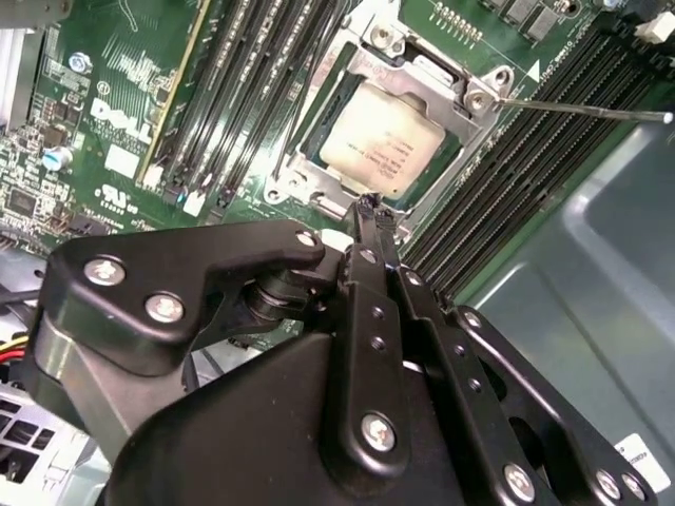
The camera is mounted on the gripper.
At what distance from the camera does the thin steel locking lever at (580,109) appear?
12.8cm

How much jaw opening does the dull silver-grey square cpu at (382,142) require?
4.3cm

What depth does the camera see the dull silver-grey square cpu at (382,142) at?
17.4cm

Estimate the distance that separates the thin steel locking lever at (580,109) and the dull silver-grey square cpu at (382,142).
7.3cm

